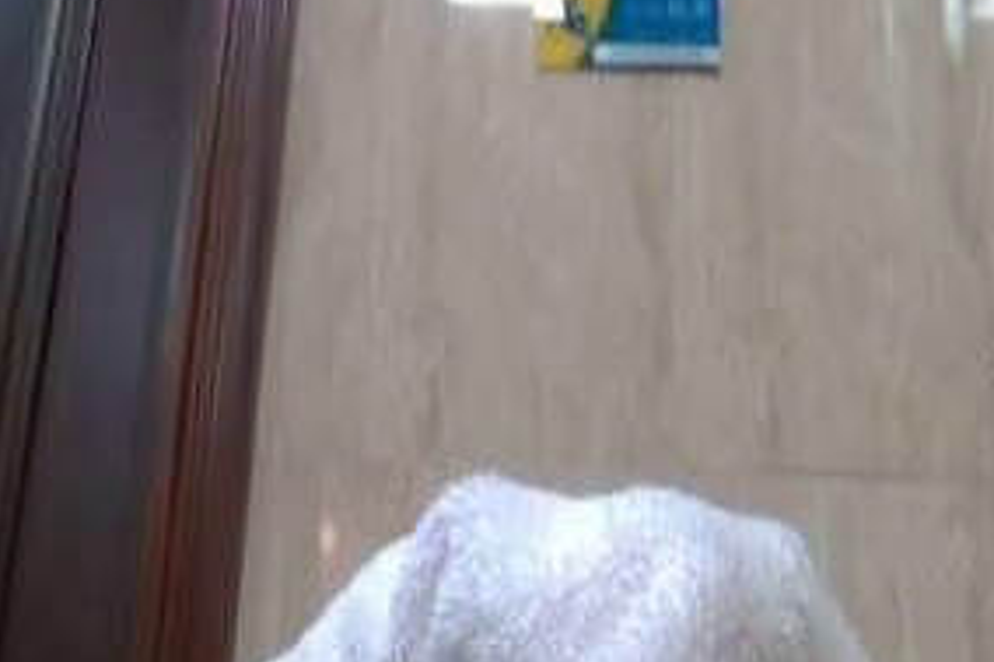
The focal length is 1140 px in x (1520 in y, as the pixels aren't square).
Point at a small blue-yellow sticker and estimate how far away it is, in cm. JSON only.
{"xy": [642, 19], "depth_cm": 73.1}
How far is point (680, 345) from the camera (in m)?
0.658
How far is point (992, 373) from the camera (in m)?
0.646
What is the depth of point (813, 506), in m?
0.628
